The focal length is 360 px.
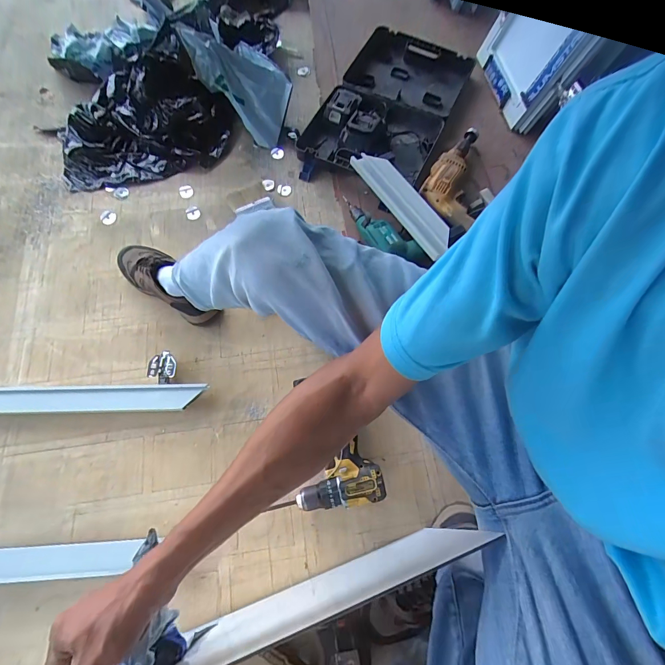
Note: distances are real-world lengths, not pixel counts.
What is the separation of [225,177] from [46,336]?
21.38 inches

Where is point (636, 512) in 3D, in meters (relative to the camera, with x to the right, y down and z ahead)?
(0.188, 0.111, 0.220)

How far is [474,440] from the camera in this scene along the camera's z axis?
36.0 centimetres

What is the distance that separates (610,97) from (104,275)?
90.4 cm

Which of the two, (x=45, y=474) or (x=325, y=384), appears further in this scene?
(x=45, y=474)

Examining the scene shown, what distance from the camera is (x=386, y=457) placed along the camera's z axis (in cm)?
68.6

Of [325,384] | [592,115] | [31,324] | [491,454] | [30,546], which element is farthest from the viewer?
[31,324]

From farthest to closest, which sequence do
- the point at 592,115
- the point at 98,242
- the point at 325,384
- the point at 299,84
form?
the point at 299,84 > the point at 98,242 > the point at 325,384 > the point at 592,115

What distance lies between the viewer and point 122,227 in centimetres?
85.1

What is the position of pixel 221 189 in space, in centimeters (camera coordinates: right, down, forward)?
(-27.8, -35.8, 89.0)

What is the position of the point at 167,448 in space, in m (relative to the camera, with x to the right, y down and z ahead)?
(-0.311, 0.220, 0.675)

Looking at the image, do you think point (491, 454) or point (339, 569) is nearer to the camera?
point (491, 454)

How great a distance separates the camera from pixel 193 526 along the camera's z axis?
0.996 feet

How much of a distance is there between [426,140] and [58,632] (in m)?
1.074

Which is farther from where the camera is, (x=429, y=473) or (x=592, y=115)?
(x=429, y=473)

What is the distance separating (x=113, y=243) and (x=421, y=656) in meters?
0.989

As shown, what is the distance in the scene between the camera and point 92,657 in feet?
0.917

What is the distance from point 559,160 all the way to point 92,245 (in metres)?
0.941

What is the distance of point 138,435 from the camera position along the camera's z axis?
0.682 meters

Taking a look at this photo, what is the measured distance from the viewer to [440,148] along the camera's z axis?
91.5 cm

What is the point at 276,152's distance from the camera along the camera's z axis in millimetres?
945

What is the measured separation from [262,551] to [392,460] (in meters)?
0.281

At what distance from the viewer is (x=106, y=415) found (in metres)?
0.684
